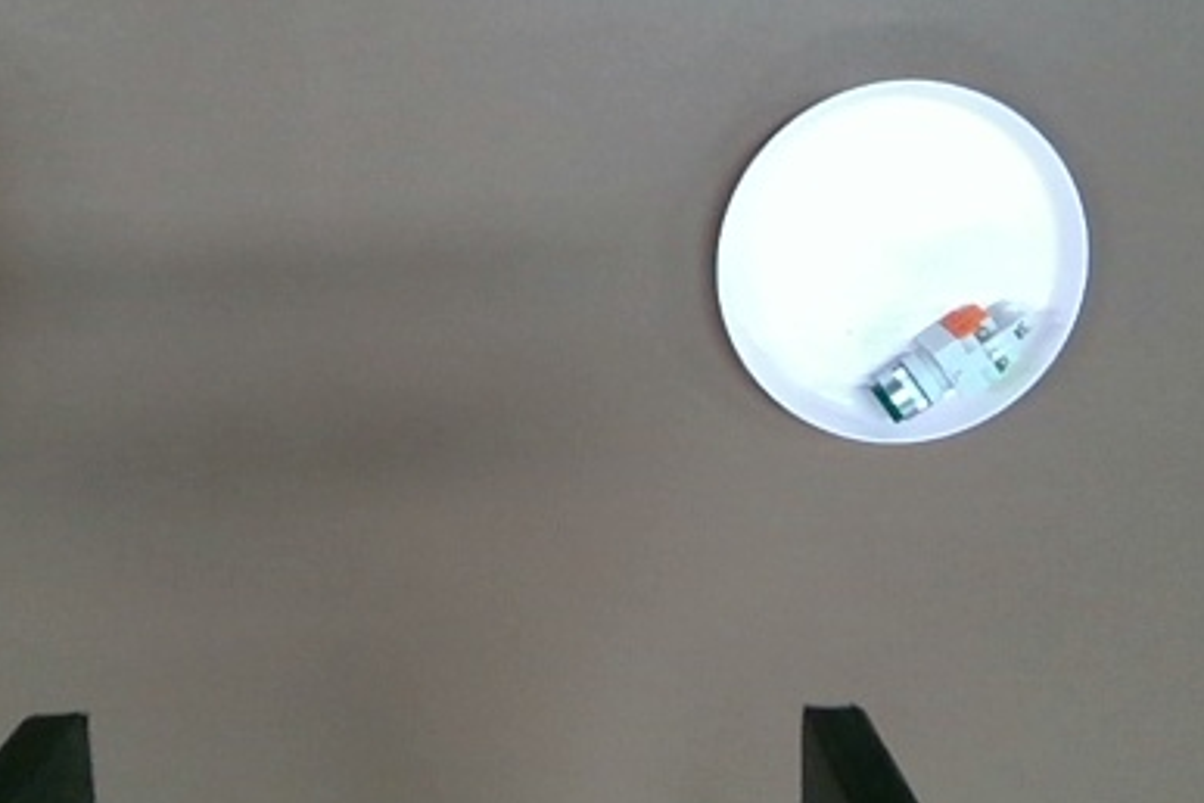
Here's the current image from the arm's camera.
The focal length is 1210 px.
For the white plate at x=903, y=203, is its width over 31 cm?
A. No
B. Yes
A

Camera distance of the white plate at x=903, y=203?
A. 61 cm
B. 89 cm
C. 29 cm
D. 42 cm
A

